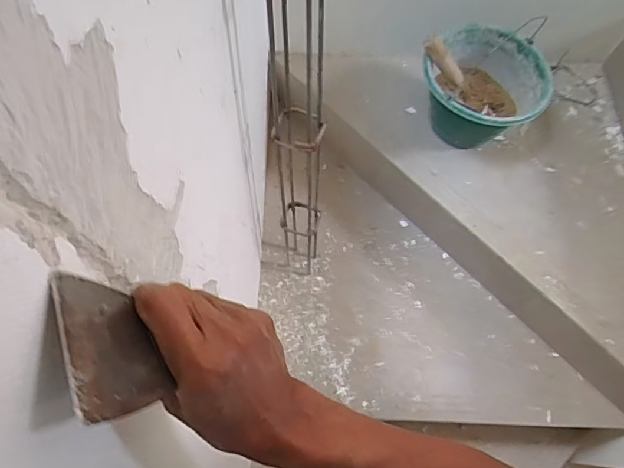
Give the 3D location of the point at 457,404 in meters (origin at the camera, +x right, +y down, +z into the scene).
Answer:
(0.340, 0.400, 1.080)

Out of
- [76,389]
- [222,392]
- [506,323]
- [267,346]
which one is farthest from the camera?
[506,323]

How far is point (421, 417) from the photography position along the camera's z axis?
1.040 metres

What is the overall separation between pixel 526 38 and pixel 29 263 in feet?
3.527

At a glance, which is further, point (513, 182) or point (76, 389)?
point (513, 182)

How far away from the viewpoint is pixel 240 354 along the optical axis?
0.859 feet

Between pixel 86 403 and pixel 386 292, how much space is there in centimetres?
100.6

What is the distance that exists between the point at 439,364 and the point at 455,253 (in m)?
0.270

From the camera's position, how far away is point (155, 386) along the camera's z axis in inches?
9.40

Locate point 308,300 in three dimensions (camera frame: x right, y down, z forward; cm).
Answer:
(-0.8, 16.3, 113.1)

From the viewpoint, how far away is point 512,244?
3.242 ft

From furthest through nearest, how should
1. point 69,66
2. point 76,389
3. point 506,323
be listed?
point 506,323
point 69,66
point 76,389

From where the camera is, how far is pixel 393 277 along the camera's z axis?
1.163 metres

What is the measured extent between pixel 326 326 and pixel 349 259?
0.180 m

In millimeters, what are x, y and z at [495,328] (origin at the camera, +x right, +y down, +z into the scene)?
(437, 226, 1103)

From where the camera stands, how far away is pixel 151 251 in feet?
1.164

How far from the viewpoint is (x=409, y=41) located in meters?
1.160

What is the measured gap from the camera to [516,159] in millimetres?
1076

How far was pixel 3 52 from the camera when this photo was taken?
0.176 m

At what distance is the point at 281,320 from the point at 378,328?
0.242m

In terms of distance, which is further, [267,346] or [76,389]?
[267,346]

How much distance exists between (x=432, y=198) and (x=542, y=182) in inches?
10.02
